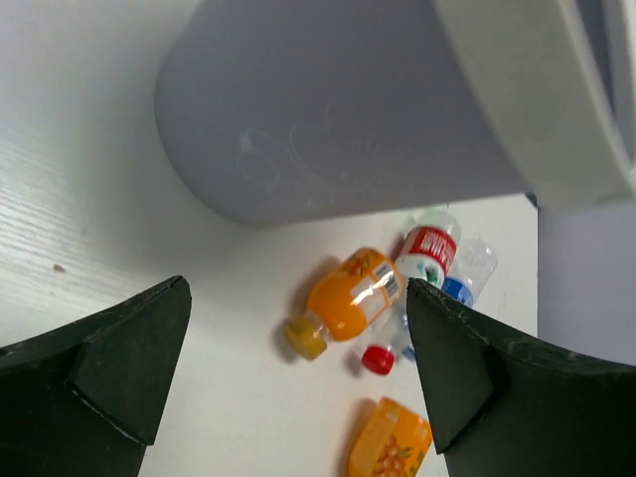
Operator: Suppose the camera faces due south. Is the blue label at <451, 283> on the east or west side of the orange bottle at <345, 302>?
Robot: west
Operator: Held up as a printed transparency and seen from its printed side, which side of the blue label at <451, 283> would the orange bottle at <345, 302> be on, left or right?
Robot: left
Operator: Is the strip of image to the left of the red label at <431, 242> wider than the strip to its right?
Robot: yes
